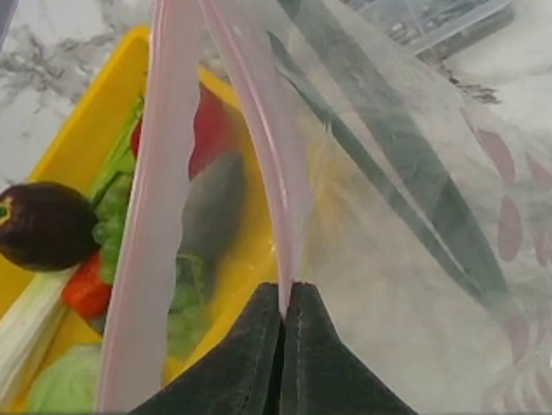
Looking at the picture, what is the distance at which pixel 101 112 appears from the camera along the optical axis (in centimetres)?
60.0

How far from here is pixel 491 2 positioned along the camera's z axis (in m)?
0.461

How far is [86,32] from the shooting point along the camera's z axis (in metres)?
0.702

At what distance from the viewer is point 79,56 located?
2.293 feet

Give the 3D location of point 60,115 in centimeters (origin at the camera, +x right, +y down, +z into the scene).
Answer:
(-21.3, -9.1, 69.1)

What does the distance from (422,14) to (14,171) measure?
43.7 centimetres

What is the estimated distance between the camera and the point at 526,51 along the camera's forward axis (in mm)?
477

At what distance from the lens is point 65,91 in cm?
69.6

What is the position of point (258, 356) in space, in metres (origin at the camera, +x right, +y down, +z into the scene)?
(-0.002, 0.022, 0.101)

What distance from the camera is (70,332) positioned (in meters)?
0.605

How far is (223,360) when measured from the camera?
0.100 meters

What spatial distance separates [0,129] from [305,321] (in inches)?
26.98

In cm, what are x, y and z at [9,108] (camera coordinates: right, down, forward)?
(-27.7, -10.3, 73.0)

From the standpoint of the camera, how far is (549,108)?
1.510 feet

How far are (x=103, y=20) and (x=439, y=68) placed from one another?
359 millimetres
